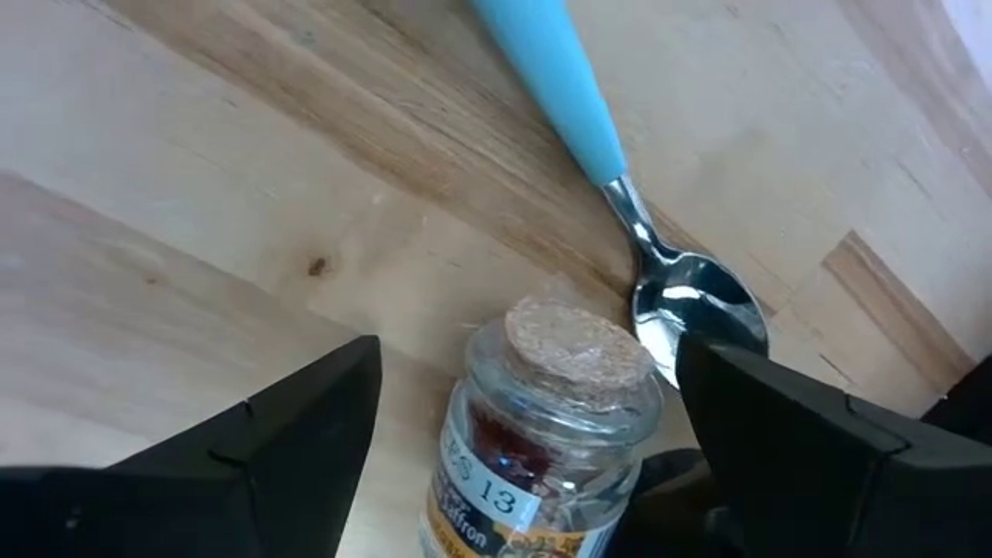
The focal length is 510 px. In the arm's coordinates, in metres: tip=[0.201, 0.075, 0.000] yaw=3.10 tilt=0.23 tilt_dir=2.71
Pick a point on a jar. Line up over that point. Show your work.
Jar: pixel (555, 397)
Going straight down, the gripper lands at: (542, 362)
Offset right in the image ~ -0.004 m
Offset up in the image ~ 0.007 m, after correcting for the viewing angle (in raw pixels, the point is below the landing spot)
Image right, in the arm's axes = (cos(yaw), sin(yaw)) = (cos(3.10), sin(3.10)) = (-0.999, 0.042)
Image up, in the arm's axes = (-sin(yaw), cos(yaw)) = (-0.042, -0.999)
Move = offset right * image right + offset up * image up = -0.004 * (-0.999, 0.042) + 0.007 * (-0.042, -0.999) = (0.004, -0.007) m
New position = tip + move = (0.201, 0.075) + (0.004, -0.007) = (0.205, 0.068) m
Distance to move = sqrt(0.004**2 + (-0.007)**2) = 0.008 m
Lined up before moving (within 0.02 m)? 0.008 < 0.02, so yes
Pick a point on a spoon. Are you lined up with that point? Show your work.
Spoon: pixel (690, 296)
Going straight down, the gripper lands at: (542, 362)
Offset right in the image ~ 0.042 m
Offset up in the image ~ 0.006 m
Image right, in the arm's axes = (cos(yaw), sin(yaw)) = (cos(3.10), sin(3.10)) = (-0.999, 0.042)
Image up, in the arm's axes = (-sin(yaw), cos(yaw)) = (-0.042, -0.999)
Move = offset right * image right + offset up * image up = 0.042 * (-0.999, 0.042) + 0.006 * (-0.042, -0.999) = (-0.042, -0.004) m
New position = tip + move = (0.201, 0.075) + (-0.042, -0.004) = (0.159, 0.071) m
Distance to move = sqrt((-0.042)**2 + (-0.004)**2) = 0.042 m
Lined up (within 0.02 m)? 0.042 >= 0.02, so no
